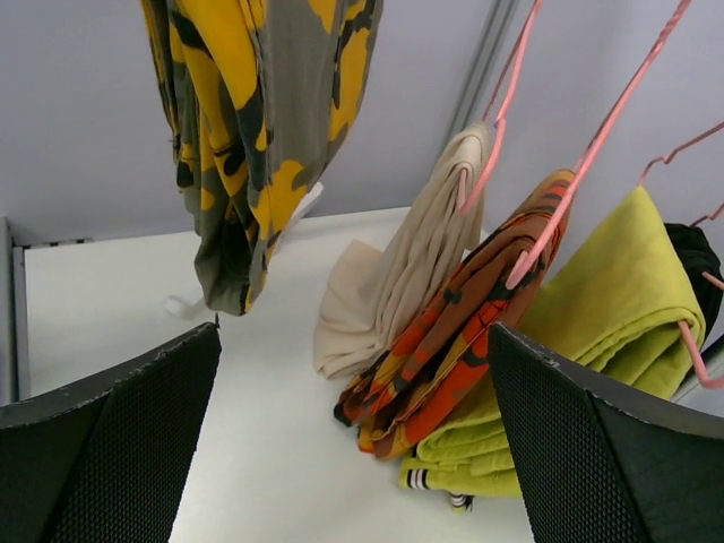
The depth at the spot at pixel column 302, row 354 is 51.4 centimeters.
Comparing how far the spot at pixel column 447, row 247 and the spot at pixel column 182, row 311 are from the camera, the nearer is the spot at pixel column 447, row 247.
The spot at pixel column 129, row 303 is at a depth of 51.1 centimeters.
Of the spot at pixel column 611, row 91 and the spot at pixel column 472, row 201, the one in front from the camera's view is the spot at pixel column 472, row 201.
